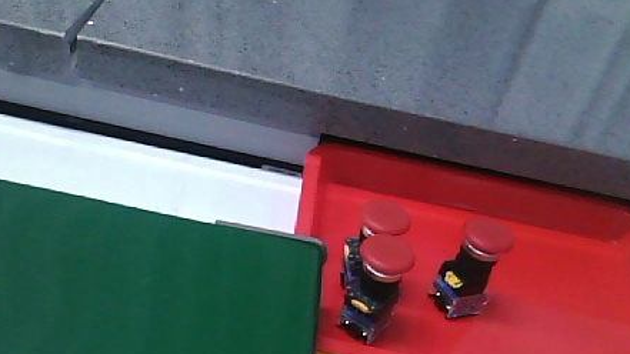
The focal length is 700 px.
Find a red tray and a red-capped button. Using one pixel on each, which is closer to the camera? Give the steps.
Red tray: at (589, 324), depth ≈ 57.5 cm
Red-capped button: at (383, 214), depth ≈ 51.1 cm
Compare the depths: 51.1 < 57.5
Closer: red-capped button
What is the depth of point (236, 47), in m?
0.627
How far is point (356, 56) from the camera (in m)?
0.659
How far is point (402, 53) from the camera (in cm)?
68.2
